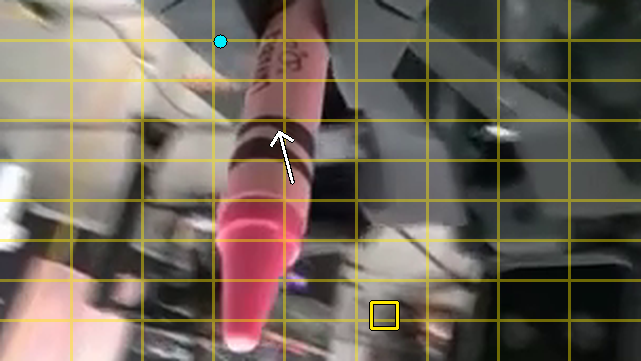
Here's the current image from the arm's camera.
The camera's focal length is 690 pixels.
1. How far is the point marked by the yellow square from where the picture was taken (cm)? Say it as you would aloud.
five hundred thirty-three centimetres
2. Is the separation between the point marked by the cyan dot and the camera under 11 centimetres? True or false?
true
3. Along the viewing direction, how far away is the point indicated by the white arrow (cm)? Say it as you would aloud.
eight centimetres
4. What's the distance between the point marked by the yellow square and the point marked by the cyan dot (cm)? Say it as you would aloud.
five hundred thirty-eight centimetres
